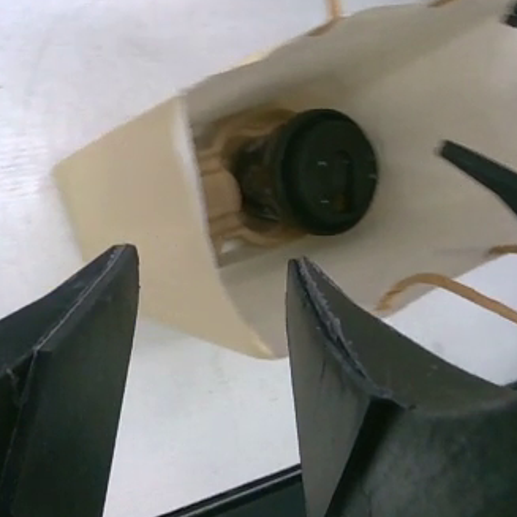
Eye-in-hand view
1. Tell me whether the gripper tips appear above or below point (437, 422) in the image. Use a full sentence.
The gripper tips appear above point (437, 422) in the image.
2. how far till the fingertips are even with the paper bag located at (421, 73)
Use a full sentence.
Along where the gripper points, the separation between its tips and the paper bag located at (421, 73) is 23.1 centimeters.
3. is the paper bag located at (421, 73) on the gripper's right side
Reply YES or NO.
YES
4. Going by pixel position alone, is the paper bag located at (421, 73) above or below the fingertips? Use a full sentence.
The paper bag located at (421, 73) appears above the fingertips in the frame.
